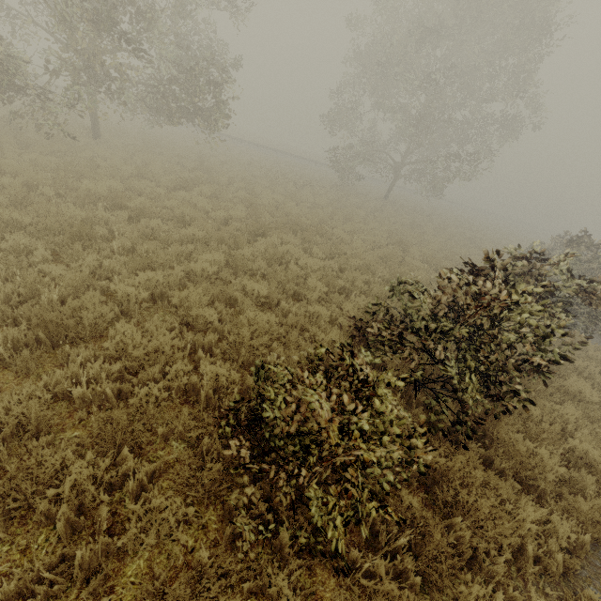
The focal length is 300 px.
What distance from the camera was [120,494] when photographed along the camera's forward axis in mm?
3229

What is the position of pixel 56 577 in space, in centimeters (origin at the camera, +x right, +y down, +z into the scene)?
(-196, 223, 242)

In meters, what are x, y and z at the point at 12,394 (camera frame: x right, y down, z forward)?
(-3.29, 1.08, 3.43)

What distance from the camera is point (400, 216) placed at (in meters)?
23.2

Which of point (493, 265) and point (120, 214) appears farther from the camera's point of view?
point (120, 214)

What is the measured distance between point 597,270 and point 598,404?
7765 mm

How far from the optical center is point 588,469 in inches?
198

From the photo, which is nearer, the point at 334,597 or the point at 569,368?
the point at 334,597

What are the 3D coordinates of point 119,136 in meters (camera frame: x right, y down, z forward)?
(-11.03, -10.00, 18.34)

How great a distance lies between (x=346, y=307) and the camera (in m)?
7.25

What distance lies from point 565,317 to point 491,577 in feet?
15.7

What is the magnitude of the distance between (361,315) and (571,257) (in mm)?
4256

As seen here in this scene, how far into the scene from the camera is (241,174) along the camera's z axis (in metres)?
18.8

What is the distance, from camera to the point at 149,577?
2758 millimetres

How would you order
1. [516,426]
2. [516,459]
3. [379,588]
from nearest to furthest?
[379,588] → [516,459] → [516,426]

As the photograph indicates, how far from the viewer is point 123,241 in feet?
23.2

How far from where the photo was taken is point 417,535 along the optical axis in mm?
3449

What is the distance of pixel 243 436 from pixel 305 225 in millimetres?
10003

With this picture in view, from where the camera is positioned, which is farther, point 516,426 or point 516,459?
point 516,426

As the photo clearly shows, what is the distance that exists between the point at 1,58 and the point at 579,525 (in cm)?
1841

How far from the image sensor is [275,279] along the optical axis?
7.84m

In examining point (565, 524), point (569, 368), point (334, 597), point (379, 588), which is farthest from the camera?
point (569, 368)

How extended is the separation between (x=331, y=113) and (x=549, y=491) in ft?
91.2
